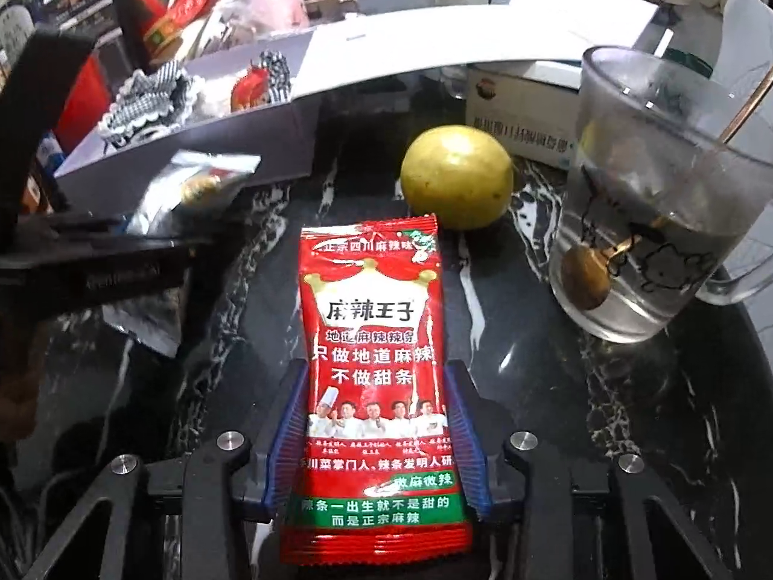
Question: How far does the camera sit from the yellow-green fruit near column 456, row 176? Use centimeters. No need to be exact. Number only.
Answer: 16

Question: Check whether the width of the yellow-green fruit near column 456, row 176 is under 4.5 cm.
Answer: no

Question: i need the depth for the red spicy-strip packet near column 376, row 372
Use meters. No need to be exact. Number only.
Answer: 0.12

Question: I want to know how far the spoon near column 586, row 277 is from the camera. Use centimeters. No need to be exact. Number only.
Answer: 13

